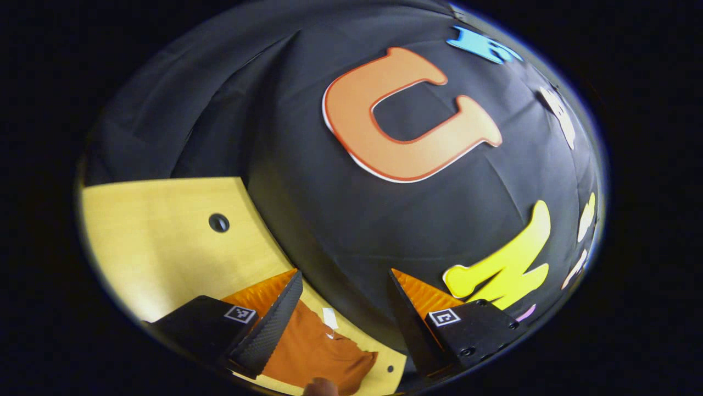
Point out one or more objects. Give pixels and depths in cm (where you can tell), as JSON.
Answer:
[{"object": "rust-orange garment", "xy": [318, 352]}, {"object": "white tag", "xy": [330, 318]}, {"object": "pale wooden table", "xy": [159, 242]}, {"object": "black cloth wall", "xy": [340, 220], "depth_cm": 31.0}]

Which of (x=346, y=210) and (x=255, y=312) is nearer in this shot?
(x=255, y=312)

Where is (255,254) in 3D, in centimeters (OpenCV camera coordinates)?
(-24.3, 15.2, 38.6)

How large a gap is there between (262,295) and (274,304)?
0.60 inches

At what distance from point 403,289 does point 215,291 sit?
14.55 inches

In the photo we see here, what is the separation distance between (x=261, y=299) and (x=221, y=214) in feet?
1.29

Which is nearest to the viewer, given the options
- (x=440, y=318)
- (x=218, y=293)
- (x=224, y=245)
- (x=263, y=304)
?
(x=440, y=318)

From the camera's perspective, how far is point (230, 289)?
0.892ft

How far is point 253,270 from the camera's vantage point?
0.35 m

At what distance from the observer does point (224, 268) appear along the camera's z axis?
294 millimetres

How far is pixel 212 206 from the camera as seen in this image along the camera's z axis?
0.35 meters

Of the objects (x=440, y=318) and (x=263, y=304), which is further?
(x=263, y=304)

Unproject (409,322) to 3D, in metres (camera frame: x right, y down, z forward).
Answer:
(0.036, 0.081, 0.076)

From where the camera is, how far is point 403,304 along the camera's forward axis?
9.3cm

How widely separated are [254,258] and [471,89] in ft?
1.95

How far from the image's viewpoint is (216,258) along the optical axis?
0.953 ft

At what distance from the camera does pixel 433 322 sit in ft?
0.20

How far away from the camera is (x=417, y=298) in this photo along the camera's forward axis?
9.3 cm
